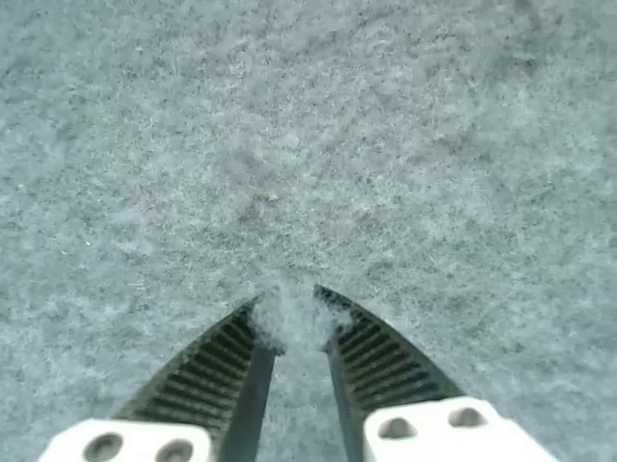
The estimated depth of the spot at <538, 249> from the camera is 15 cm.
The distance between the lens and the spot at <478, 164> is 16 cm.
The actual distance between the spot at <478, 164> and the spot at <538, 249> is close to 4 cm.
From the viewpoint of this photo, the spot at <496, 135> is 16 cm away.
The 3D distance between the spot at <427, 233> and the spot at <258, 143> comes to 7 cm.
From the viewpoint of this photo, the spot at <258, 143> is 17 cm away.
